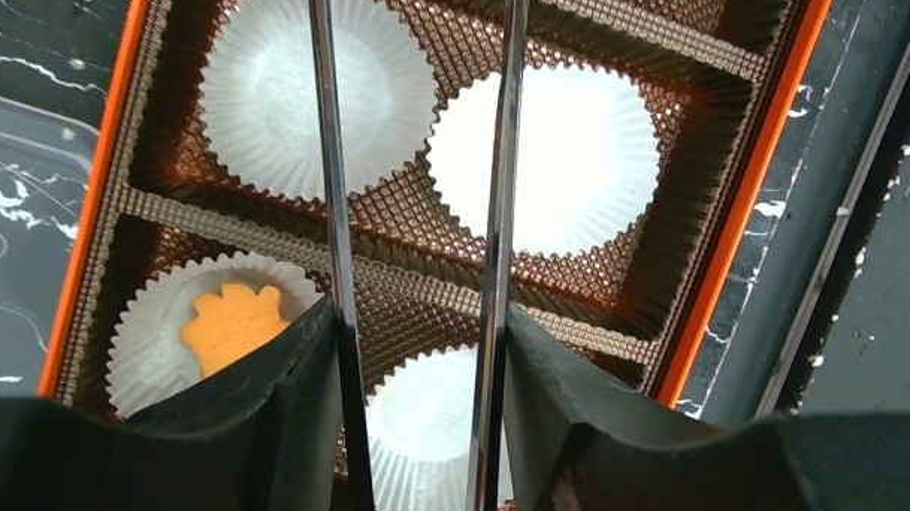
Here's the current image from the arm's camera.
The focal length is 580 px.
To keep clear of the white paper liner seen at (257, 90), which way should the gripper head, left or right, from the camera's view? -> right
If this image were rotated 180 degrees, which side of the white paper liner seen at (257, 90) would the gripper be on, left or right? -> left
